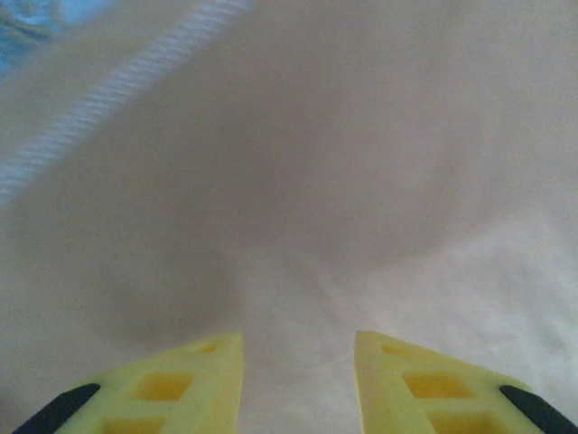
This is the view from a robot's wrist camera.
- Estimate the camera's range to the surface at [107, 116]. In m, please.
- 0.084 m
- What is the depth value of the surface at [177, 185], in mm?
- 92 mm
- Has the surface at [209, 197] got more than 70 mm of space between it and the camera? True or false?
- True
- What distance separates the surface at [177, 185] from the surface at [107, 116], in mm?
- 23 mm
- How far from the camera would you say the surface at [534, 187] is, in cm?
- 12.6 cm
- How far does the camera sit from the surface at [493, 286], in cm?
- 13.3 cm
